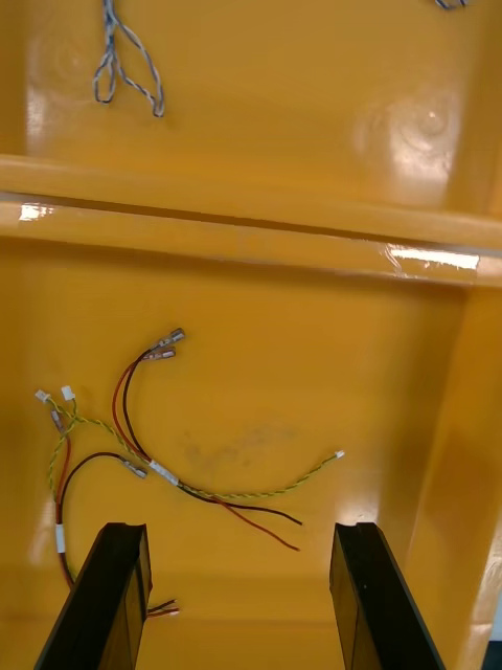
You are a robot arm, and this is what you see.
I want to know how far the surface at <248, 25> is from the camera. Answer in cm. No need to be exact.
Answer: 22 centimetres
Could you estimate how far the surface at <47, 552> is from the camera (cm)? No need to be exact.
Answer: 29 centimetres
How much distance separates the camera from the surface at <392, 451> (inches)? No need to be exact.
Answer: 11 inches
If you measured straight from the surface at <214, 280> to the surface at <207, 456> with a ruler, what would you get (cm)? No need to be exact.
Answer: 12 centimetres
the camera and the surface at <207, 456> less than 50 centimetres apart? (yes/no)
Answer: yes
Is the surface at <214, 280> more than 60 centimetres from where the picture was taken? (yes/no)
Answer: no
